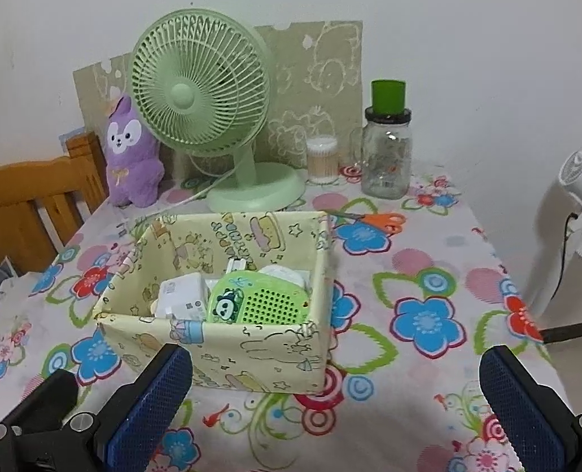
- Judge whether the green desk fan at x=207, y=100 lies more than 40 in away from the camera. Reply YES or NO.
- NO
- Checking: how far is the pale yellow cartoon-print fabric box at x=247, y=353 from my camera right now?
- 25.3 cm
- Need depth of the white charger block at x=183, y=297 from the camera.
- 29.7 cm
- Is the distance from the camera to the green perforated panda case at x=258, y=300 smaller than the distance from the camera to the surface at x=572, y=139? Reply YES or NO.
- YES
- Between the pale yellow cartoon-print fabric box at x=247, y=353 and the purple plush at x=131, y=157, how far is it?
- 49.1 cm
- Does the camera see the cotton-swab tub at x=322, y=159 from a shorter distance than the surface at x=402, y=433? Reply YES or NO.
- NO
